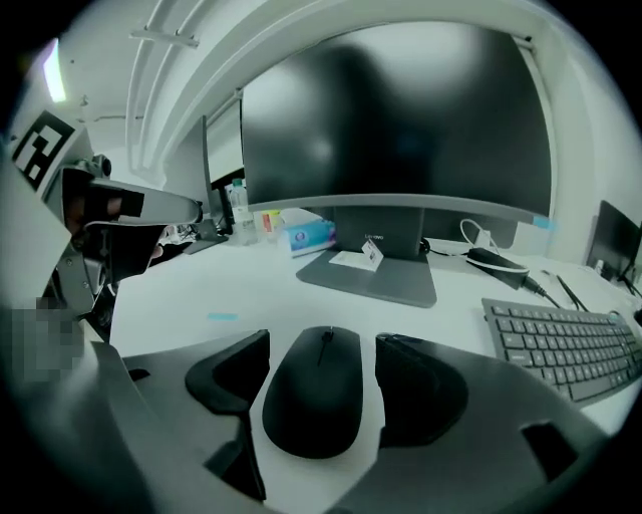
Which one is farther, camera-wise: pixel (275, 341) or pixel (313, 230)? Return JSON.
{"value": "pixel (313, 230)"}
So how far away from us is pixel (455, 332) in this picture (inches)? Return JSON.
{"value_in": 4.7}
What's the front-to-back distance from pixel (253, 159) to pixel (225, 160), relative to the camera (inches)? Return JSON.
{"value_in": 27.5}
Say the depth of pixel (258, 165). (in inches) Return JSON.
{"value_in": 10.5}
